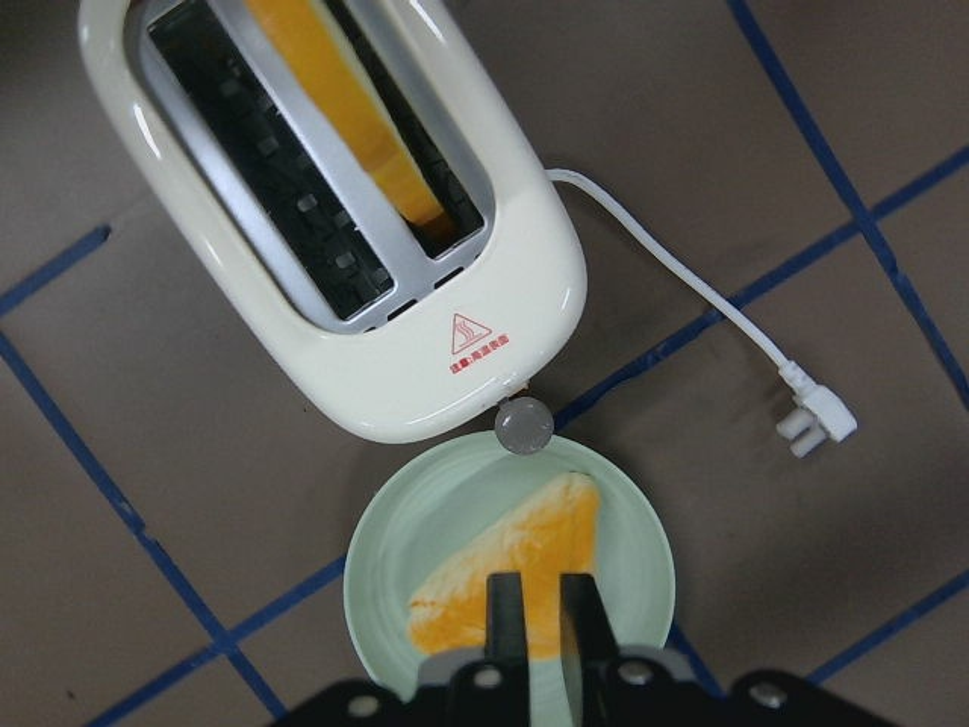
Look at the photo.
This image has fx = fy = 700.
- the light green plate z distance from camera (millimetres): 427
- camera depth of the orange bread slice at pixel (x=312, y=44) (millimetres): 187
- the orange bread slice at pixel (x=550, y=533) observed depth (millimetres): 395
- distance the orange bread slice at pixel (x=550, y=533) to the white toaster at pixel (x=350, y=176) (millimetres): 227
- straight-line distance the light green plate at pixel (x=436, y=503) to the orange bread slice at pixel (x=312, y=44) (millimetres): 295
